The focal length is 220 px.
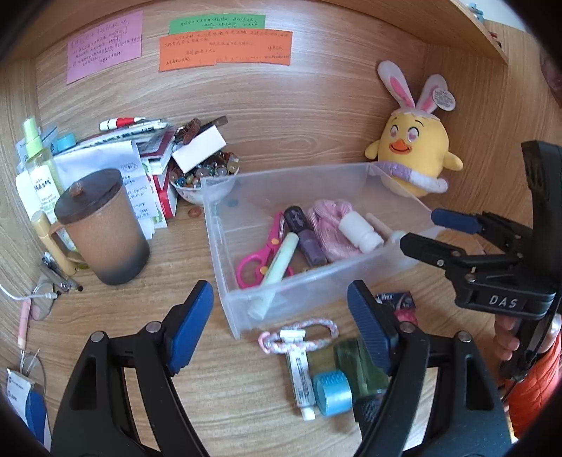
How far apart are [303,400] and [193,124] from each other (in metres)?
0.329

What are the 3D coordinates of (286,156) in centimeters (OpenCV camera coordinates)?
(1.0, -13.5, 39.3)

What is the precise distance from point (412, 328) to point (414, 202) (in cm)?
23.4

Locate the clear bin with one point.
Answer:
(316, 292)

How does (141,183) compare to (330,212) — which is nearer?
(141,183)

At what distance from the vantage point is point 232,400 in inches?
5.24

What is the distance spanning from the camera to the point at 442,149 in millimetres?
290

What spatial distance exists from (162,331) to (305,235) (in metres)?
0.200

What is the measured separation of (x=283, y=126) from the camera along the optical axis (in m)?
0.356

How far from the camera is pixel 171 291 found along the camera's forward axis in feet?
0.685

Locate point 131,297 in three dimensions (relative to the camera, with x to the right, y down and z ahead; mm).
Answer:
(-170, 80, 193)

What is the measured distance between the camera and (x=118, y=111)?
236 mm

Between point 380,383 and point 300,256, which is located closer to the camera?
point 380,383

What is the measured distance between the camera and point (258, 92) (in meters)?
0.302

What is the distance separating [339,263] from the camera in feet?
0.521

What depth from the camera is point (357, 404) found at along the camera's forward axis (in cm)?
11.4

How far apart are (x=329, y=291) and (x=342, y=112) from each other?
34.3 centimetres

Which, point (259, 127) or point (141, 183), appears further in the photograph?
point (259, 127)
